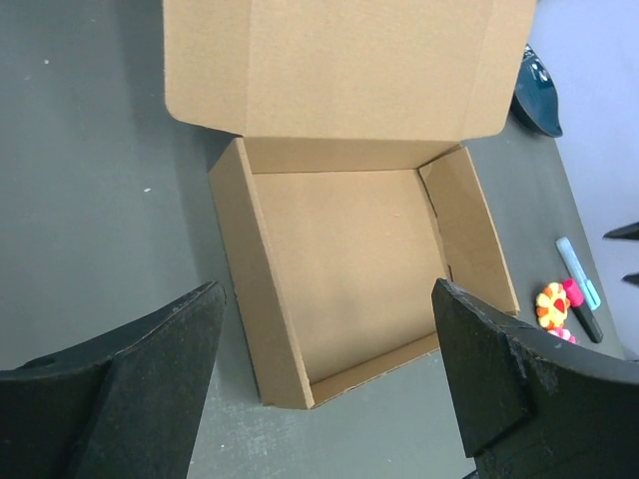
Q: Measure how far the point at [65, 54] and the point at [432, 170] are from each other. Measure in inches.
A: 13.7 inches
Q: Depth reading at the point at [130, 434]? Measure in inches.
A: 3.2 inches
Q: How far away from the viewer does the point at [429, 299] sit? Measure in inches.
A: 15.9 inches
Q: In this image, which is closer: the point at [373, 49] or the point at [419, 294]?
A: The point at [373, 49]
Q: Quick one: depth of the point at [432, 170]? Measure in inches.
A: 17.1 inches
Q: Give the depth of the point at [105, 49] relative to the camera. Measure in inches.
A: 11.3 inches
